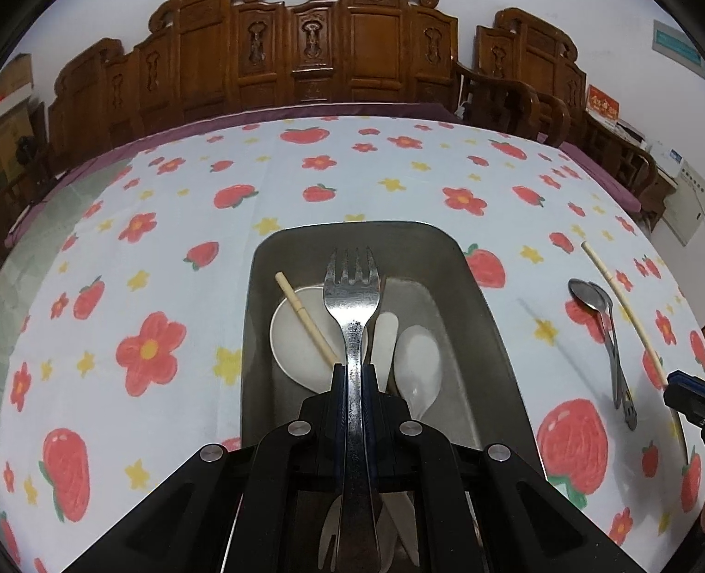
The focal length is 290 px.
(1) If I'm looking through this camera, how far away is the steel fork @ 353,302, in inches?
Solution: 5.5 inches
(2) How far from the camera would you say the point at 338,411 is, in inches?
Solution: 3.4 inches
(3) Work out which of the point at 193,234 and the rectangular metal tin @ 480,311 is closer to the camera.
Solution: The rectangular metal tin @ 480,311
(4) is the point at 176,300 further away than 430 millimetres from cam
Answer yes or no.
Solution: No
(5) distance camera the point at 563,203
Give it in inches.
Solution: 13.0 inches
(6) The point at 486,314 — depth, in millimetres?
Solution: 135 millimetres
